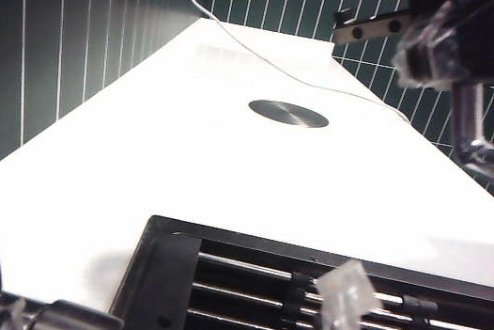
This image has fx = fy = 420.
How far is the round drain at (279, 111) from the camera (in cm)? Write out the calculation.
Actual size ≈ 16.7 cm
Opposite edges: (248, 105), (328, 121)
Size in pixels = √((328 − 248)² + (121 − 105)²) = 82 px
Depth = focal length × actual size ÷ size in pixels = 420 × 16.7 ÷ 82 = 85.5 cm
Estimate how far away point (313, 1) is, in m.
1.860
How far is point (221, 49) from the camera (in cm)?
157.9
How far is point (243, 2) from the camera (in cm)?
189.2
